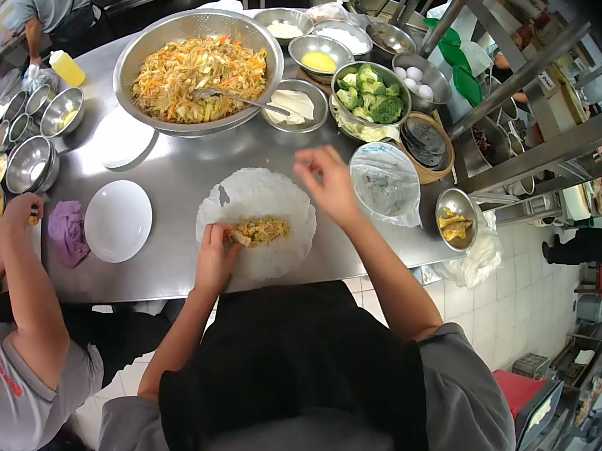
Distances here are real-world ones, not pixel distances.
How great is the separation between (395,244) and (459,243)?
0.20 m

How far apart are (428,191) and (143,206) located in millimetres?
684

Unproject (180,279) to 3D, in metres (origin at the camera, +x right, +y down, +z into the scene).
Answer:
(-0.261, 0.117, 0.517)

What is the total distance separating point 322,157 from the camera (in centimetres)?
39.5

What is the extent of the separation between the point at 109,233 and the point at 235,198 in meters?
0.30

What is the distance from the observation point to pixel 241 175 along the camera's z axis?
0.54m

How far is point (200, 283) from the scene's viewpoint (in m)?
0.43

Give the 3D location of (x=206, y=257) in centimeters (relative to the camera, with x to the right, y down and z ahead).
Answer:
(-16.6, 5.5, 43.7)

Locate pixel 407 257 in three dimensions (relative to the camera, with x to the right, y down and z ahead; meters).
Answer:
(0.258, 0.072, 0.586)

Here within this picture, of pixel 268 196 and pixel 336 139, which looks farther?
pixel 336 139

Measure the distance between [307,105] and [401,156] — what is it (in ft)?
0.77

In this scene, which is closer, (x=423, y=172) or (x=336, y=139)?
(x=423, y=172)

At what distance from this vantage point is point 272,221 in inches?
20.49

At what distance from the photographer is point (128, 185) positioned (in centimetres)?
48.1

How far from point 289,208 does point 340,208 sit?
177 millimetres

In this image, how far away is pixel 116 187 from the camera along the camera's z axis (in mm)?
474

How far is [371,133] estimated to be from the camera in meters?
0.52

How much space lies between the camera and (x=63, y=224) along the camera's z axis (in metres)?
0.44

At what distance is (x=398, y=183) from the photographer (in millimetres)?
539

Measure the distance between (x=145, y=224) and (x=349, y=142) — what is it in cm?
53.2
